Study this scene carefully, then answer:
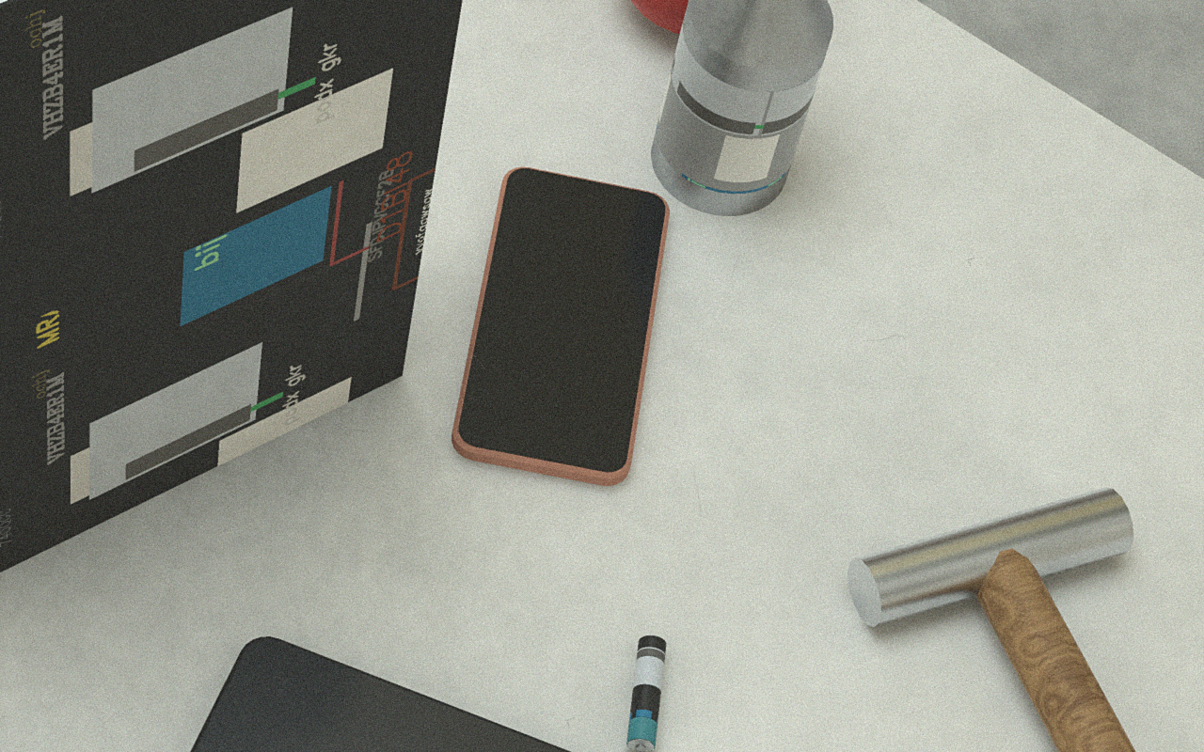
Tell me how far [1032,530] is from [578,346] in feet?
0.63

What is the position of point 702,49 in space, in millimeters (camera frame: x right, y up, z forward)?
(39, 128, 1141)

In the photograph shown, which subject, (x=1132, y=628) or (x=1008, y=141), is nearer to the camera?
(x=1132, y=628)

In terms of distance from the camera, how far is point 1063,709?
1068mm

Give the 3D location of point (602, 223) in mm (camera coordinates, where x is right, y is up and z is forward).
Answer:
(0, 62, 1185)

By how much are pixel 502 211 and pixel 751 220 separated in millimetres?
106

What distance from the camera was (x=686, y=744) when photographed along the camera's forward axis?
106.2 cm

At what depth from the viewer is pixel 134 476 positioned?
106.7cm

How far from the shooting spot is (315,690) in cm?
104.3

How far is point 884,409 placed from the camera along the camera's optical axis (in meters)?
1.16

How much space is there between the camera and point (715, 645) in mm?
1088

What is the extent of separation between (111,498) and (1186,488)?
424 millimetres

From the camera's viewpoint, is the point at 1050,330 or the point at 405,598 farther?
the point at 1050,330

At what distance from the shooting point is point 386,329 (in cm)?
110.0

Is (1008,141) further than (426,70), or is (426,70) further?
(1008,141)

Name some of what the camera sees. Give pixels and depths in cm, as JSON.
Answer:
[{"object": "phone", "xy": [562, 327], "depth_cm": 115.2}]

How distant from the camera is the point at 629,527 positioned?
1.11m

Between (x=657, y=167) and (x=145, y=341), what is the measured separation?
0.941 feet
